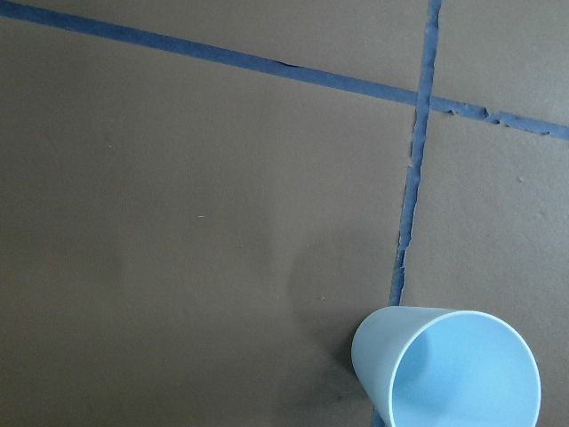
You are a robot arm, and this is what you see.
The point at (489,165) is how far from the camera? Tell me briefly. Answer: It's about 11.5 in away.
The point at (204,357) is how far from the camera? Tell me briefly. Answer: It's about 10.1 in away.
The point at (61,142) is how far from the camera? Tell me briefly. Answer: It's about 9.9 in away.
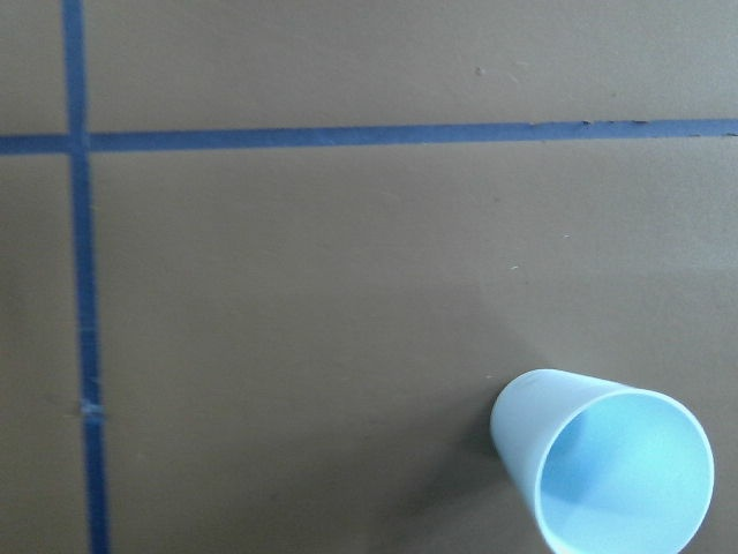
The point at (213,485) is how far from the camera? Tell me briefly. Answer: It's about 11.1 in away.
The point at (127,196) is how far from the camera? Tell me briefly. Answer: It's about 10.7 in away.
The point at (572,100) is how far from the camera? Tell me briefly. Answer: It's about 11.7 in away.
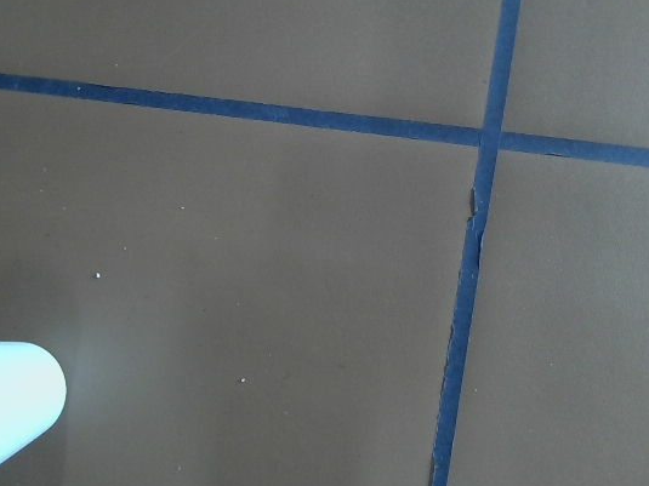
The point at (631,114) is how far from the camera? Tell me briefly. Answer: It's about 12.1 in away.
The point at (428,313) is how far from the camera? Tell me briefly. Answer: It's about 12.4 in away.
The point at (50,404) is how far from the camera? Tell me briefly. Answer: It's about 12.3 in away.
